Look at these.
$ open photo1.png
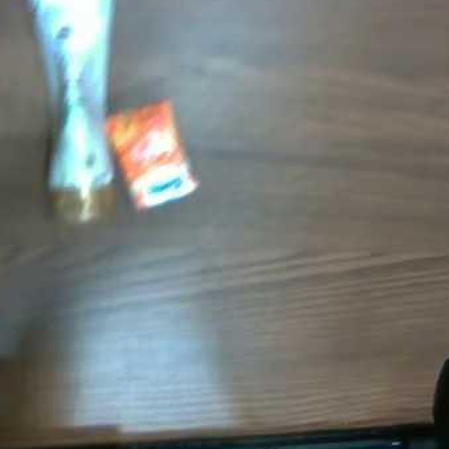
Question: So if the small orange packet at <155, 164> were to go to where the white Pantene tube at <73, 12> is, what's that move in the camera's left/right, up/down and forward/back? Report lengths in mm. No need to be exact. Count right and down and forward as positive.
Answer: (-49, -94, -49)

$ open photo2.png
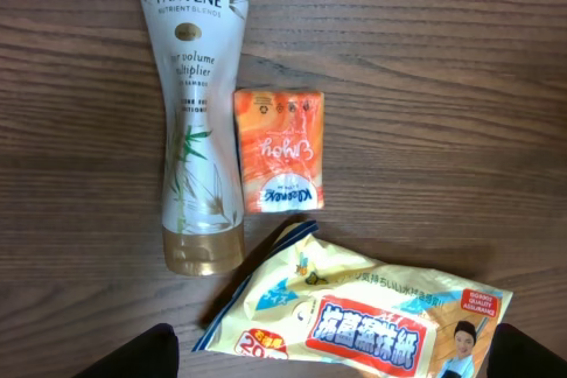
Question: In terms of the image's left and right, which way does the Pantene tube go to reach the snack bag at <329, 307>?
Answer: right

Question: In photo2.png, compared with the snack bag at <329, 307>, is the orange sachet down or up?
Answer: up

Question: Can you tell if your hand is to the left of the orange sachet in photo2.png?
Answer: No.

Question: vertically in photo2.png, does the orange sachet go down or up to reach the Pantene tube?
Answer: up

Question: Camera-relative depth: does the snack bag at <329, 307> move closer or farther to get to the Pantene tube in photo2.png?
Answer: closer

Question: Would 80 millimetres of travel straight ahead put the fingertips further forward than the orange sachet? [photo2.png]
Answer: No.

